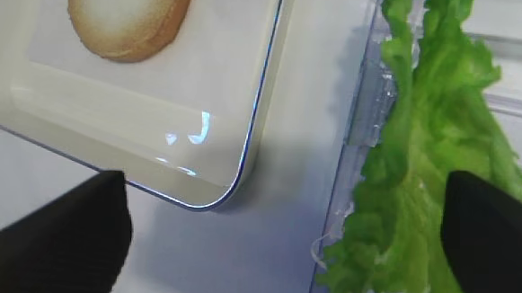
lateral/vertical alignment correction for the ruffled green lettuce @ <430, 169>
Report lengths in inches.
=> Right: 1.7 inches, up: 0.1 inches
